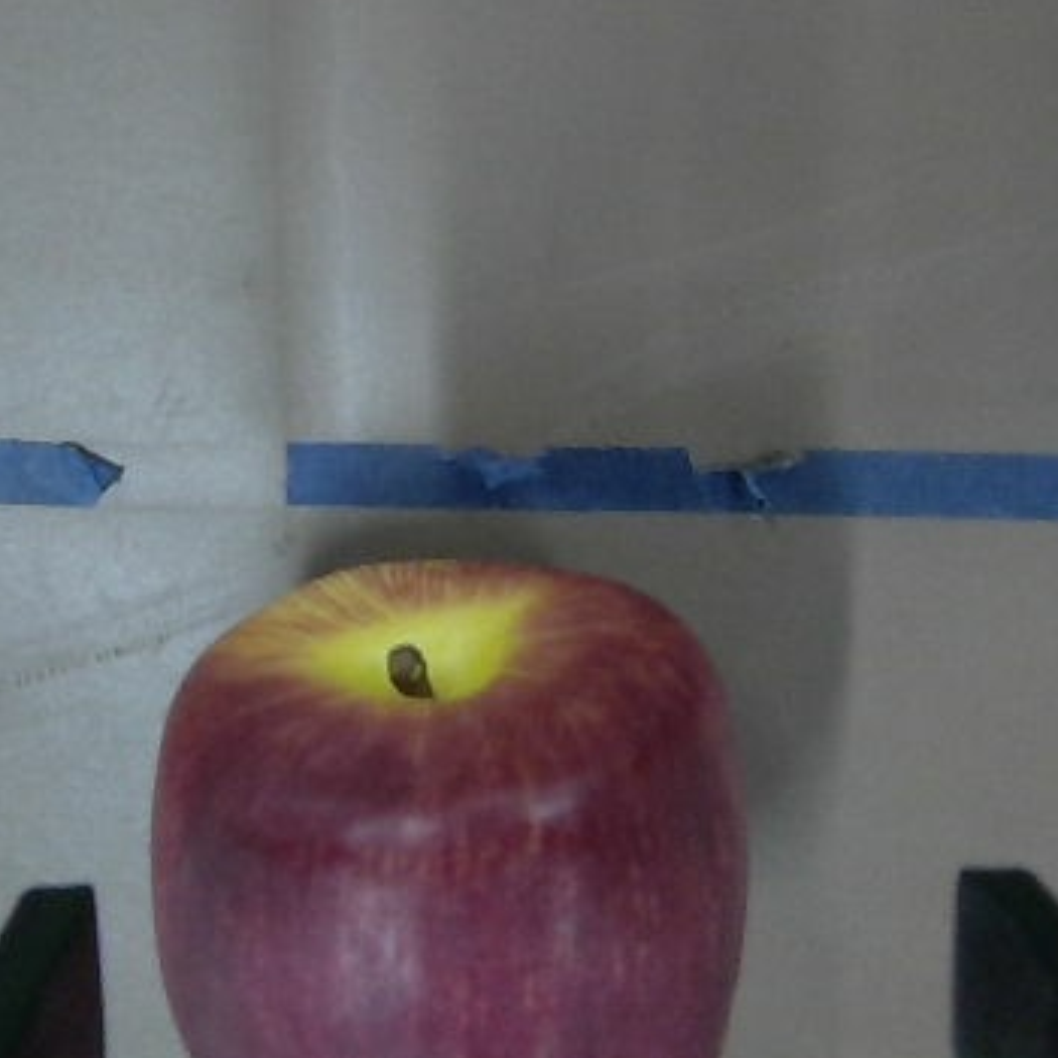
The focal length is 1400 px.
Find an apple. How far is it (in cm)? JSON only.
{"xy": [451, 796], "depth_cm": 14.9}
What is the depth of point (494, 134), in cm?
19.1
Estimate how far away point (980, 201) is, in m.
0.187
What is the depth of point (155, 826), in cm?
17.0
